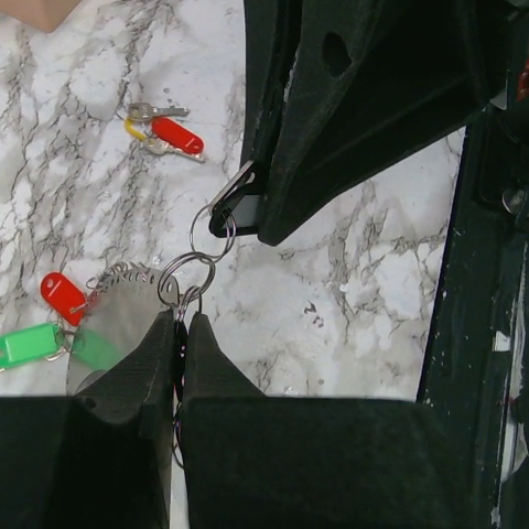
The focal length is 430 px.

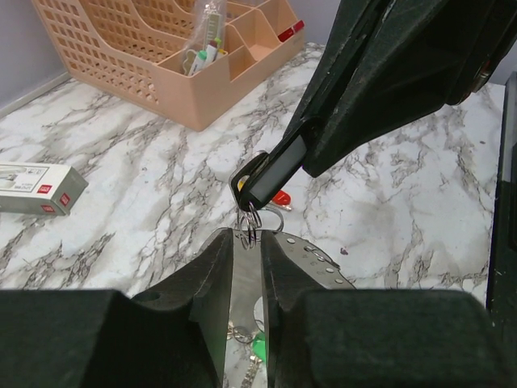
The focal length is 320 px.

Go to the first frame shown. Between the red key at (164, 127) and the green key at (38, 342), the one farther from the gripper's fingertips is the red key.
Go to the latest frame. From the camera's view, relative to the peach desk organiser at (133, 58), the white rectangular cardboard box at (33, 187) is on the left.
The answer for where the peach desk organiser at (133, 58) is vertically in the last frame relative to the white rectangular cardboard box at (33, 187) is up.
